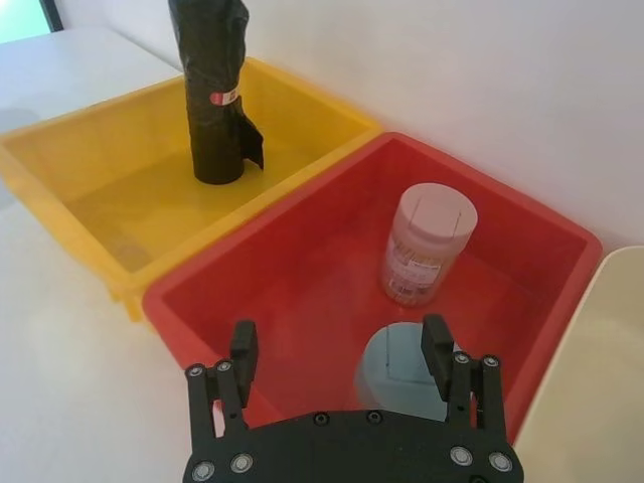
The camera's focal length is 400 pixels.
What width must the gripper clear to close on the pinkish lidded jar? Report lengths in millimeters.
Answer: 45 millimetres
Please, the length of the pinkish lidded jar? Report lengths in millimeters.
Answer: 89 millimetres
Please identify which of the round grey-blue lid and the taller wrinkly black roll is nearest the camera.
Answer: the round grey-blue lid
